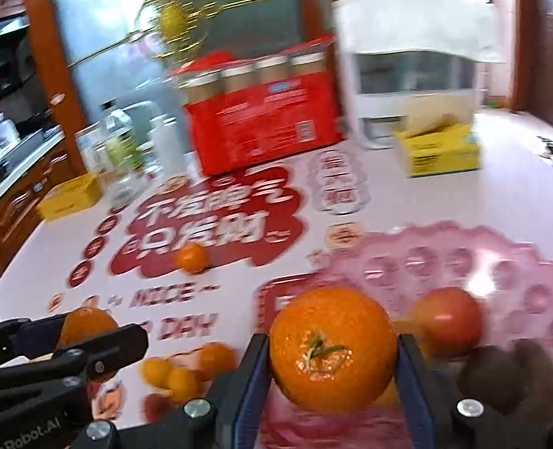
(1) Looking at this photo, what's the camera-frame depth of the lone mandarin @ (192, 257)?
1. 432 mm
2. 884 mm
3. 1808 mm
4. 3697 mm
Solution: 1. 432 mm
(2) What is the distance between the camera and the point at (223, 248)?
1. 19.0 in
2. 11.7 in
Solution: 1. 19.0 in
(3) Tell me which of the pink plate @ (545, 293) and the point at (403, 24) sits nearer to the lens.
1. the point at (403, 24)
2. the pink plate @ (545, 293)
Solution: 2. the pink plate @ (545, 293)
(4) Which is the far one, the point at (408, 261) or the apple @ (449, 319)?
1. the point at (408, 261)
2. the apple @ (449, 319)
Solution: 1. the point at (408, 261)
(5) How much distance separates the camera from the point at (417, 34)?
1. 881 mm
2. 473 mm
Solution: 2. 473 mm
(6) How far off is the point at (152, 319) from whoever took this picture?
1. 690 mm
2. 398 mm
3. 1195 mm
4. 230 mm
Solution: 2. 398 mm
